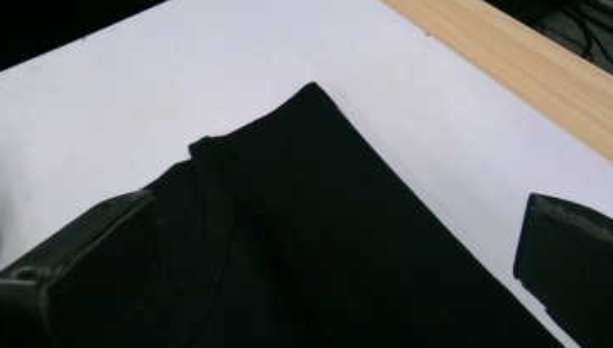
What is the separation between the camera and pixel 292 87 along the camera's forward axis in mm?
292

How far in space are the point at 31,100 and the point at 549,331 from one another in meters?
0.41

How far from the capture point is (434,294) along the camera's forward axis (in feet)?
0.65

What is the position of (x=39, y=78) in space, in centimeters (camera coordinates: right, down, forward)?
(-24.2, -8.6, 32.4)

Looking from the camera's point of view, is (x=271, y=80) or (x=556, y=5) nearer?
(x=271, y=80)

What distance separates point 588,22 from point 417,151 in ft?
4.82

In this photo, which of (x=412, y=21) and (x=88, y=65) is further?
(x=412, y=21)

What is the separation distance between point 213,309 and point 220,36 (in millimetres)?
242

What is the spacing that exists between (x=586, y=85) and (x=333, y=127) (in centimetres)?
21.3

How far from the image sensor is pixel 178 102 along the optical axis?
0.29 metres

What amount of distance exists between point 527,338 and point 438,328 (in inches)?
1.68

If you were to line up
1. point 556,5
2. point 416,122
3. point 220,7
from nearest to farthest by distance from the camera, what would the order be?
point 416,122, point 220,7, point 556,5

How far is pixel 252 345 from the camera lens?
0.19 m

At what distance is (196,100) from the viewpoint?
0.960ft

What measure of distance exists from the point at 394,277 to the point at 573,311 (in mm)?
132

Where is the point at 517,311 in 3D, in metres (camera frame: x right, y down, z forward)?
(0.109, 0.071, 0.190)

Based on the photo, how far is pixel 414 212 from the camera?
223mm

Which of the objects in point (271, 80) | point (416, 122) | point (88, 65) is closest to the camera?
point (416, 122)

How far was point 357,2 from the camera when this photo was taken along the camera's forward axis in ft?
1.12

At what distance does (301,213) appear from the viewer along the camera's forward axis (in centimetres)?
23.0

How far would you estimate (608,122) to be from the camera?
27.8 cm

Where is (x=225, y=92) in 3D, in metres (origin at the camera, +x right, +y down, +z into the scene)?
(-0.066, -0.066, 0.295)

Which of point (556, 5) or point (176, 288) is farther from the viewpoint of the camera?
point (556, 5)
